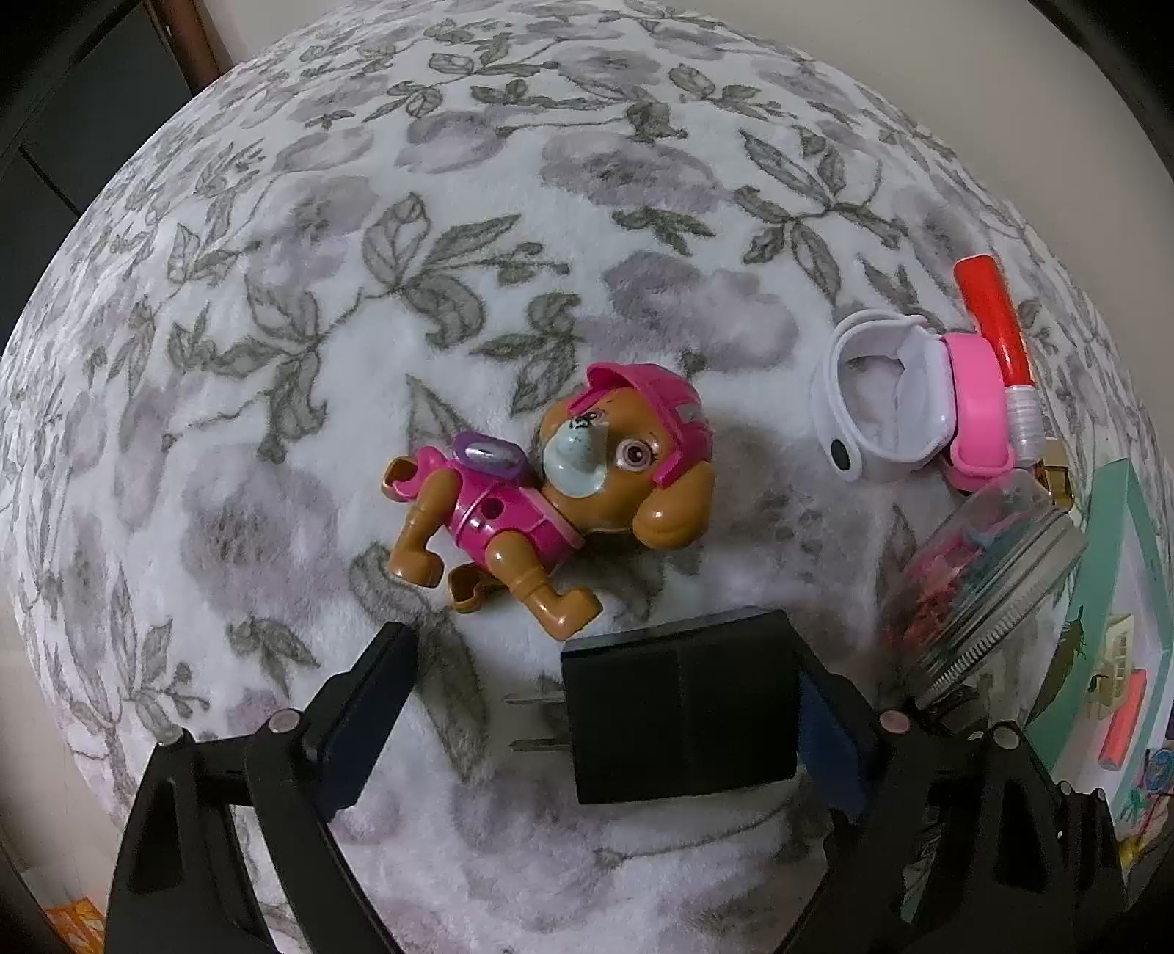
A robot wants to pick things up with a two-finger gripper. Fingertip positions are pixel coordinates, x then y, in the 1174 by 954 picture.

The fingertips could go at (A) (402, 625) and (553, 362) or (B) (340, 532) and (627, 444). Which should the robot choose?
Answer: A

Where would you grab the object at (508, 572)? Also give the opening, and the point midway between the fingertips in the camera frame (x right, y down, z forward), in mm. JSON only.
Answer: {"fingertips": [[383, 581], [723, 471]], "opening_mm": 90, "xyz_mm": [-7, 5, 107]}

